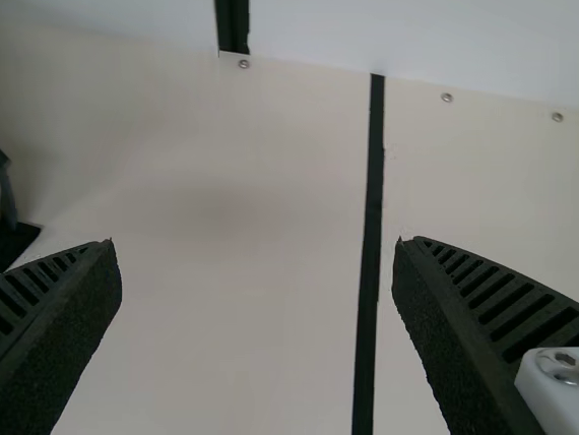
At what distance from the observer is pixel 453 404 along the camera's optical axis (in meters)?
0.08

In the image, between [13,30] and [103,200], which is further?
[13,30]

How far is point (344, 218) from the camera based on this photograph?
410 millimetres

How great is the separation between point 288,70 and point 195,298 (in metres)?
0.30

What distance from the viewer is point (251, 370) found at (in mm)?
336

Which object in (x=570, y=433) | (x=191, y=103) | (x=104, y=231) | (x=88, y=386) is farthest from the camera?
(x=191, y=103)

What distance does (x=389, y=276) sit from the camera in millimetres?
385

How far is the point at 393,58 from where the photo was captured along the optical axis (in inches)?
19.06

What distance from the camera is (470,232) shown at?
1.364 feet

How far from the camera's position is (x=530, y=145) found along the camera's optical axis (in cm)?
47.6

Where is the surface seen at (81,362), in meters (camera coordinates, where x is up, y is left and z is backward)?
(-0.033, 0.048, -0.090)

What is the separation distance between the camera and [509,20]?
0.42 metres

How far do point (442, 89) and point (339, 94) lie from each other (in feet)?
0.44

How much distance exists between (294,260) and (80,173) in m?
0.24

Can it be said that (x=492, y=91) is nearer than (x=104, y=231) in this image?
No

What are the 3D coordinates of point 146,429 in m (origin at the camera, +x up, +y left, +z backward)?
(-0.168, 0.113, -0.309)

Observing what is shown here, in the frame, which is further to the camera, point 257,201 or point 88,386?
point 257,201

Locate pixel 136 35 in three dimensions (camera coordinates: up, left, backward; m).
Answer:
(0.229, 0.192, -0.499)

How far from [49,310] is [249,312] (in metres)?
0.29

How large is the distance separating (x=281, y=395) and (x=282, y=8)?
398mm

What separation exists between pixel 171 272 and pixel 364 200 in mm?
207

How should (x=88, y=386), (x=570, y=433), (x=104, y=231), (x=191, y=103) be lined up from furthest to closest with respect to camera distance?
(x=191, y=103) → (x=104, y=231) → (x=88, y=386) → (x=570, y=433)

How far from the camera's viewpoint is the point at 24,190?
0.39 metres
